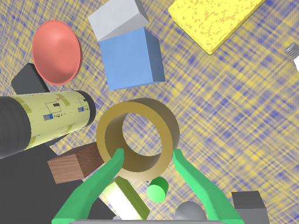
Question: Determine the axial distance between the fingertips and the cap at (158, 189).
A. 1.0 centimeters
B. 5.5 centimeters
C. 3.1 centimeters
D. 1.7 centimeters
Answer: C. 3.1 centimeters

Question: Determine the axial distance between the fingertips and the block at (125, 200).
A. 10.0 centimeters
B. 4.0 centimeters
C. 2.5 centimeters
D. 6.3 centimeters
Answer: B. 4.0 centimeters

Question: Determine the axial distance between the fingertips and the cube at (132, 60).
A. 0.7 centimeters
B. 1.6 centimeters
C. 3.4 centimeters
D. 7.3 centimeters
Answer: C. 3.4 centimeters

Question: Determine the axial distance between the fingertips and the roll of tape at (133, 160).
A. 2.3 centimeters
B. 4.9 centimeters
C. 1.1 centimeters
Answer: B. 4.9 centimeters

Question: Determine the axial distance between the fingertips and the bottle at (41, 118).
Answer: 1.7 centimeters

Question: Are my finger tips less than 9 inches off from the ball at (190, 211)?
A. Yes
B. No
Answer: A. Yes

